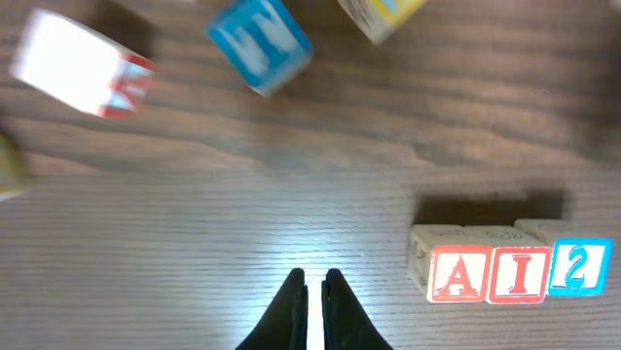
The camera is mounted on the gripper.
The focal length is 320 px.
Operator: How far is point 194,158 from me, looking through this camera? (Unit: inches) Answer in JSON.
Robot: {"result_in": 6.4}
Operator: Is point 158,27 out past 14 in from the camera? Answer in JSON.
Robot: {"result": false}
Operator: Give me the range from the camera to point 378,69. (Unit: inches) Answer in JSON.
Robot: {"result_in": 6.3}
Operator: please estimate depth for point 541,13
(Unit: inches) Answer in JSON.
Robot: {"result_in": 6.3}
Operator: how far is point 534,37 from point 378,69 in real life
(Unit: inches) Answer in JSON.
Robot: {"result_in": 3.3}
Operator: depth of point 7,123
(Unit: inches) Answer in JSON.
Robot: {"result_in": 6.1}
